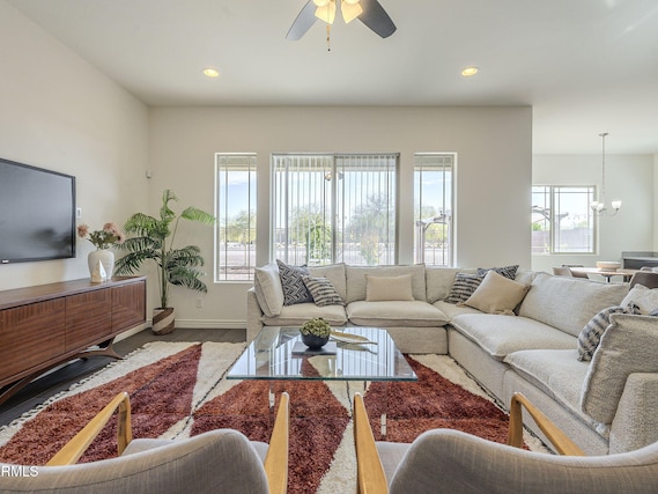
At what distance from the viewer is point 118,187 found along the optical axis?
359 centimetres

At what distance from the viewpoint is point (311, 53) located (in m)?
2.97

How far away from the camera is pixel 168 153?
4.15 metres

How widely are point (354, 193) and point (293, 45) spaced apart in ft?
6.48

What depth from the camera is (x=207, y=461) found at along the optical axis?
0.47 meters

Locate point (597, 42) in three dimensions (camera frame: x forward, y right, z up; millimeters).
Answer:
(2797, 2384, 1821)

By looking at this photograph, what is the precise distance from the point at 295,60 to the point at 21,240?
2820 mm

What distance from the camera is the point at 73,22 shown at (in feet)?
8.30

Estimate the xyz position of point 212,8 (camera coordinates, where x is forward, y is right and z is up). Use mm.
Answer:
(2364, -893, 1822)

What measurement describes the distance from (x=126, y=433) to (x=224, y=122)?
3867 millimetres

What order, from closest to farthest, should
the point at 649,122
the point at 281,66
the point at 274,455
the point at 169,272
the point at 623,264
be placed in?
the point at 274,455
the point at 281,66
the point at 169,272
the point at 649,122
the point at 623,264

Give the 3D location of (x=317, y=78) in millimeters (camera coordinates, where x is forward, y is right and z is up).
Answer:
(3427, -129, 1863)

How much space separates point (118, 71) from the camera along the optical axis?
3276mm

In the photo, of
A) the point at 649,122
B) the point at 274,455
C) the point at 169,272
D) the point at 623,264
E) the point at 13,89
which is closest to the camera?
the point at 274,455

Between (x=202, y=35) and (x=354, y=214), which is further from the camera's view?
(x=354, y=214)

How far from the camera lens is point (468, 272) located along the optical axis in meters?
3.72

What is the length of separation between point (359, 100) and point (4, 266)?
3.85 metres

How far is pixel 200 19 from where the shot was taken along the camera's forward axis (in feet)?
8.14

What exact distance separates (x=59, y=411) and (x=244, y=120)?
3.56 m

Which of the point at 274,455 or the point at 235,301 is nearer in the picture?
the point at 274,455

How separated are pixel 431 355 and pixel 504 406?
0.93 meters

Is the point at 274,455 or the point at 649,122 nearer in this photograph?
the point at 274,455

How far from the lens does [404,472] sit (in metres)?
0.53
